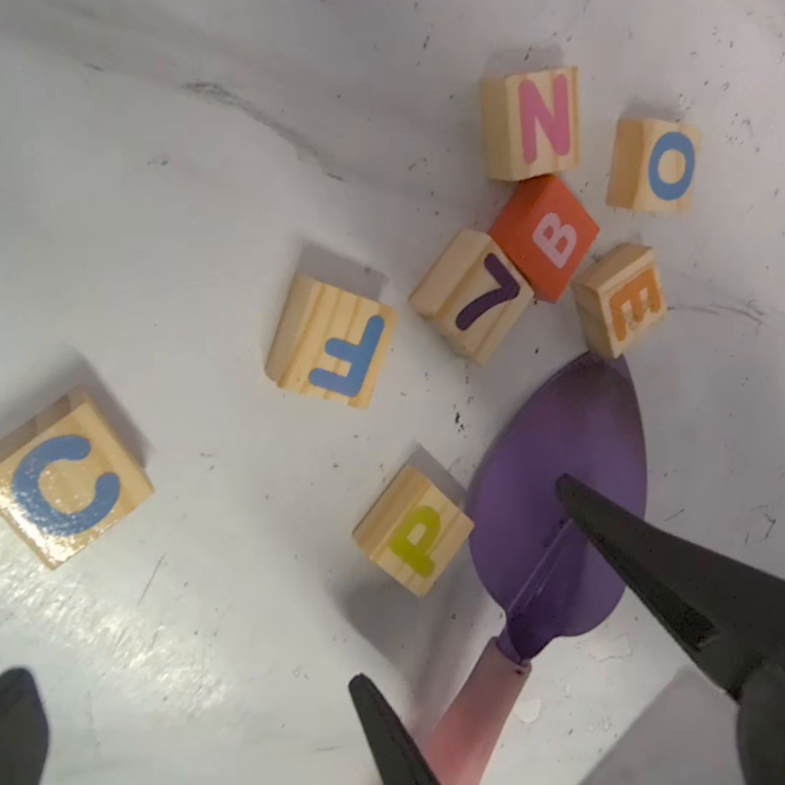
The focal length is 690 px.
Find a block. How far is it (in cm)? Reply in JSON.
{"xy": [57, 474], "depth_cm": 16.7}
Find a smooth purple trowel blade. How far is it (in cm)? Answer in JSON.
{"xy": [577, 427], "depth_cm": 25.5}
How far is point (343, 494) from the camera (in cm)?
22.5
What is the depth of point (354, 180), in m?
0.205
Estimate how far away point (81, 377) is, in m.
0.178
